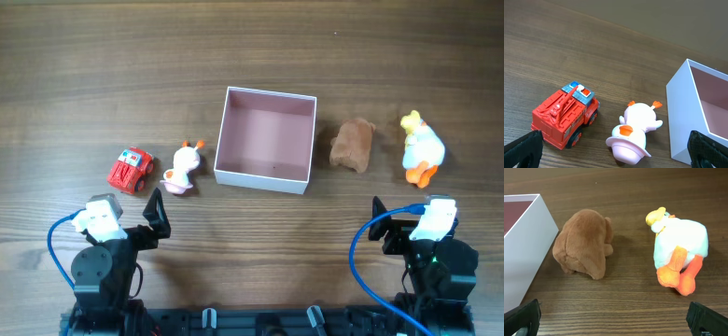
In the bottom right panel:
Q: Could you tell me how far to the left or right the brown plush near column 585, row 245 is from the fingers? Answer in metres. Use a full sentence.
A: I need to move sideways to line up with the brown plush near column 585, row 245, and the move is 0.045 m to the left.
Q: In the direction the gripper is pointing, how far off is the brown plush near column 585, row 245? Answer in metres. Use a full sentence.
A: The approach depth from the fingertips to the brown plush near column 585, row 245 is about 0.127 m.
